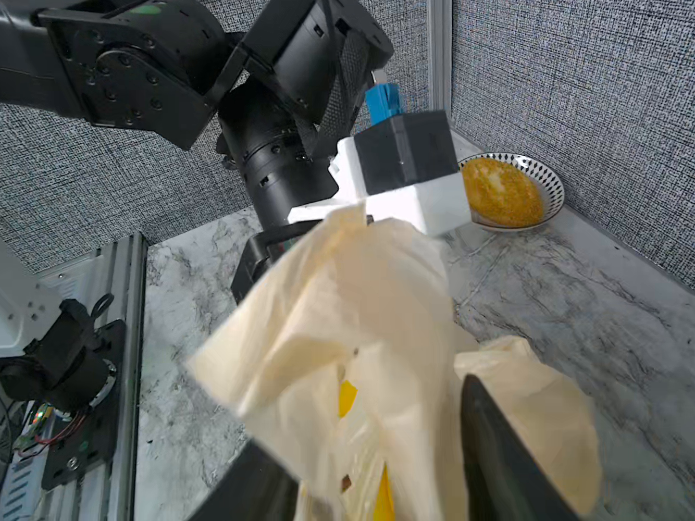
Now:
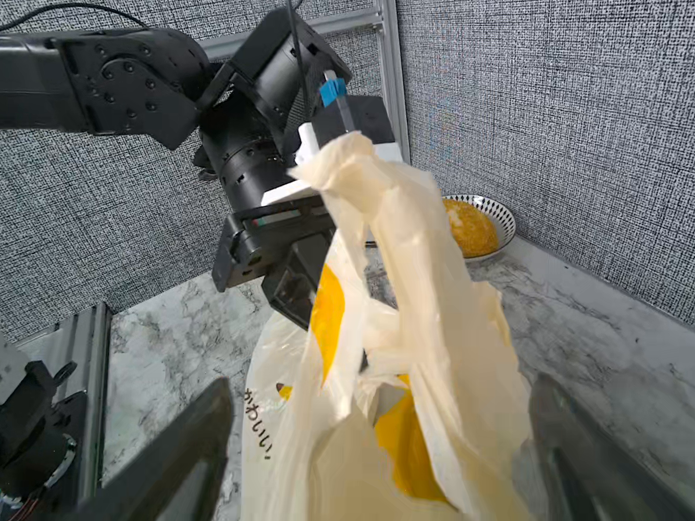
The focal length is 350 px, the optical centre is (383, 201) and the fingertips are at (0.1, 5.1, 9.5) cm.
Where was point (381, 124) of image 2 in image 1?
[445, 150]
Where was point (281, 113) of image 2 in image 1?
[305, 105]
